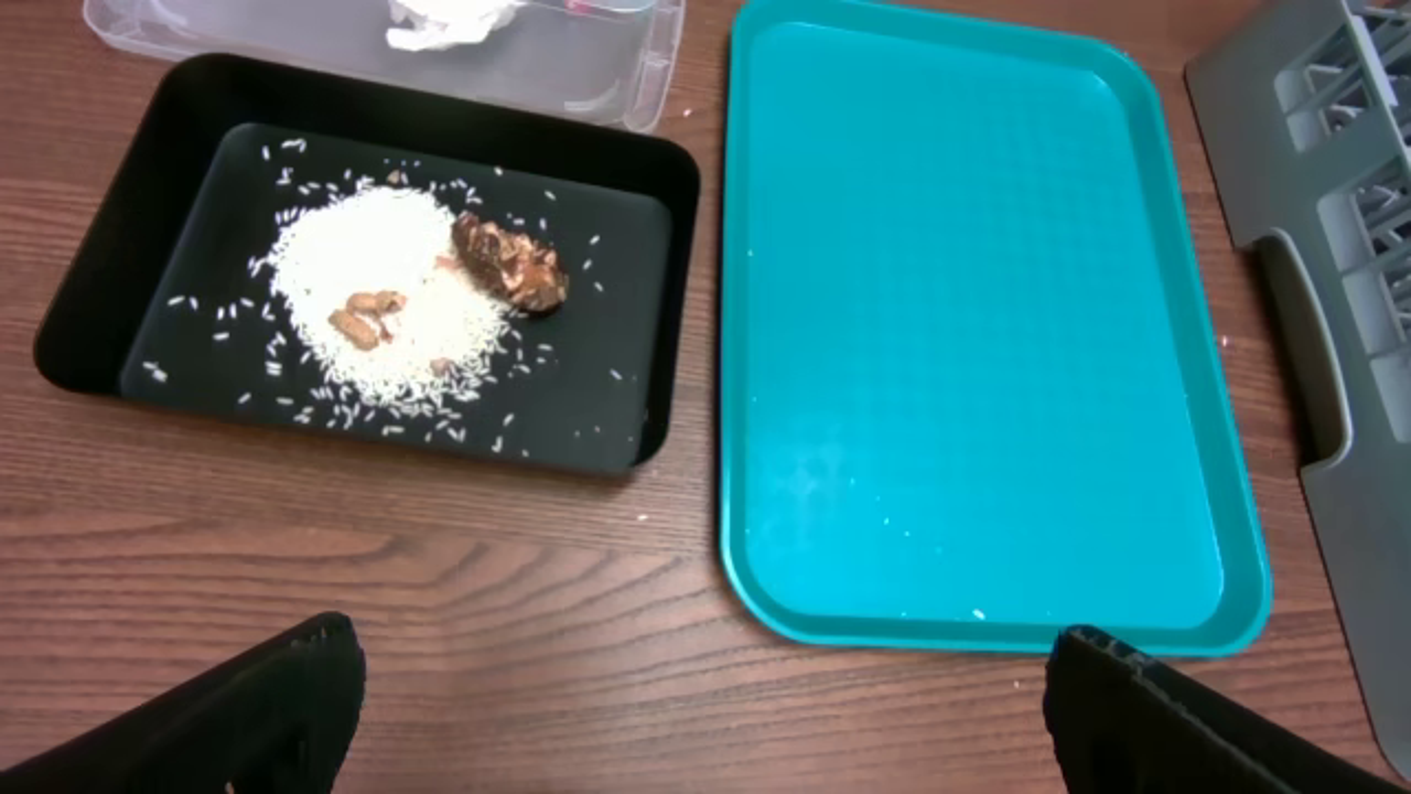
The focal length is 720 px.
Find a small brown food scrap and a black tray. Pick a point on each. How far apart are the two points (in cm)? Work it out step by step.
Small brown food scrap: pixel (512, 263), depth: about 36.3 cm
Black tray: pixel (192, 201), depth: about 36.6 cm
Offset across the image: about 17.0 cm
Depth offset = 36.6 - 36.3 = 0.3 cm
Total distance = sqrt(offset across the image^2 + depth offset^2) = sqrt(17.0^2 + 0.3^2) = 17.0 cm
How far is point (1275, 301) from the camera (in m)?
0.468
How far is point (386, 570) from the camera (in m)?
0.326
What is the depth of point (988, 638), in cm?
35.4
